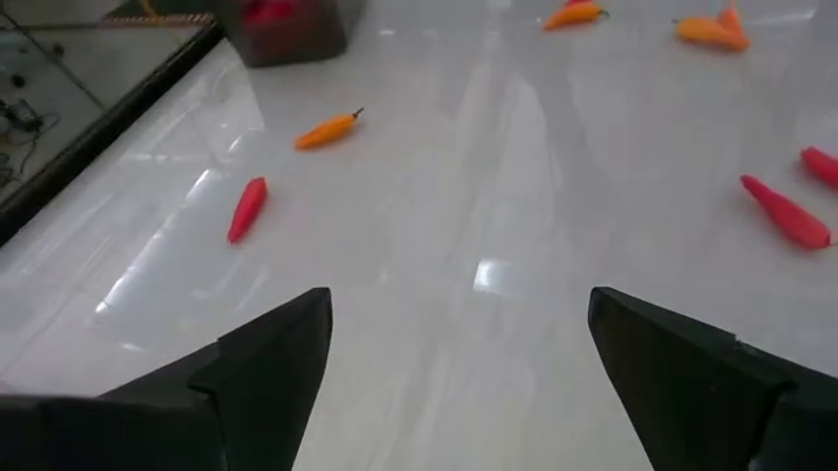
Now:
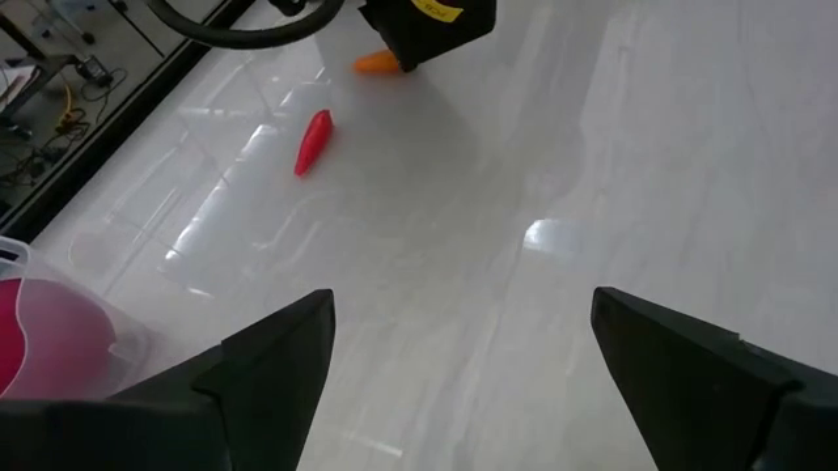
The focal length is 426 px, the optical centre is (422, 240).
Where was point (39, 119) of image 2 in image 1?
out of view
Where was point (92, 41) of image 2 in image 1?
[21, 84]
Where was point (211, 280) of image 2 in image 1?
[147, 333]
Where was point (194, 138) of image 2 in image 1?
[133, 184]
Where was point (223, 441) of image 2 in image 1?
on the gripper
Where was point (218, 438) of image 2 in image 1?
on the gripper
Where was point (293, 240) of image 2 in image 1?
[238, 288]
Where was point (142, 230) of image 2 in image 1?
[69, 282]
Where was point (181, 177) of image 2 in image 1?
[117, 225]
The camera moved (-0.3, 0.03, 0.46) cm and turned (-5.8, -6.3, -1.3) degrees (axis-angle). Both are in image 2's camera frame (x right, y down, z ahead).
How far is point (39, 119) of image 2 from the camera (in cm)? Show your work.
In image 1: out of view, so can't triangulate
Estimated depth ≈ 257.8 cm
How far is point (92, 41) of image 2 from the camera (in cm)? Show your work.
In image 1: (21, 84)
Lens distortion: small
With the camera's turn undone = (21, 84) rotated by (5.8, 6.3, 1.3) degrees = (91, 42)
Parallax in x = 91 − 92 = -1 px, too small to triangulate
Estimated depth ≈ 309.7 cm
